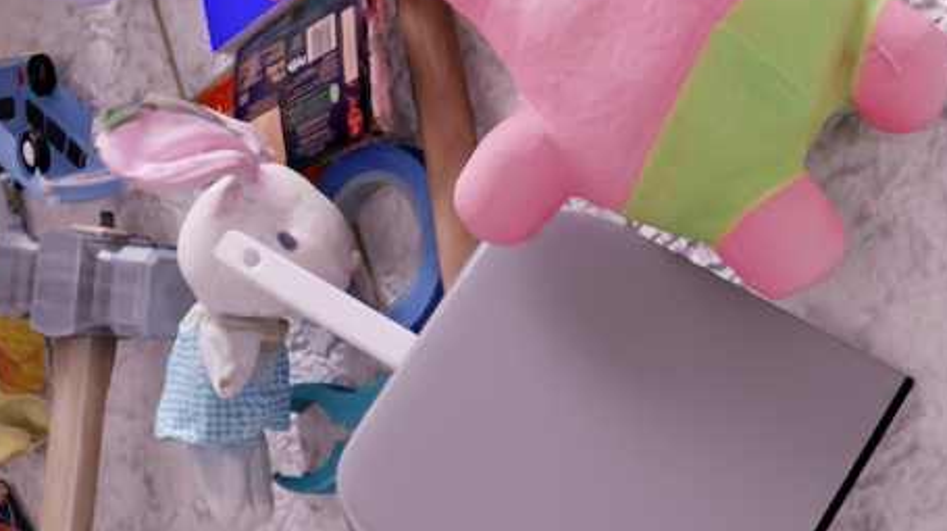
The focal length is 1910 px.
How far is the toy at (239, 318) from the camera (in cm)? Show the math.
Edges: (168, 97), (259, 518)
True size ≈ 19.5 cm
Size in the image = √((259 - 168)² + (518 - 97)²) = 431 px
Depth = focal length × true size / size in the image = 1910 × 19.5 / 431 = 86.4 cm
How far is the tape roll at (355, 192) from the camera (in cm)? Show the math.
Edges: (344, 152), (431, 316)
True size ≈ 8.5 cm
Size in the image = √((431 - 344)² + (316 - 152)²) = 186 px
Depth = focal length × true size / size in the image = 1910 × 8.5 / 186 = 87.3 cm
